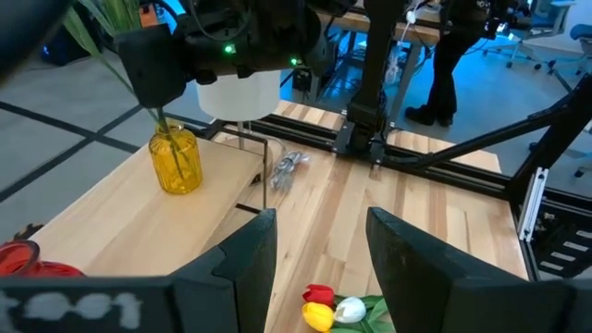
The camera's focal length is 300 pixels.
For my lab report, what is the width of the vase at <173, 142>?
Answer:
2.3 in
What is the real-world size of the vase at <173, 142> at its longest?
Answer:
3.8 in
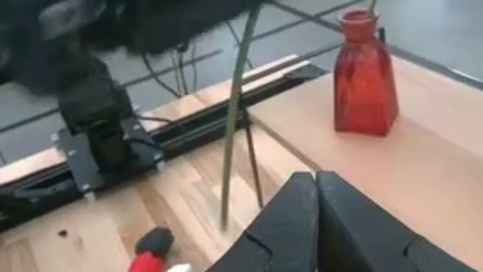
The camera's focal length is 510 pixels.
For my lab report, what is the width of the red vase at <365, 100>?
Answer:
2.1 in
What is the real-world size of the red vase at <365, 100> at its longest?
Answer:
4.5 in
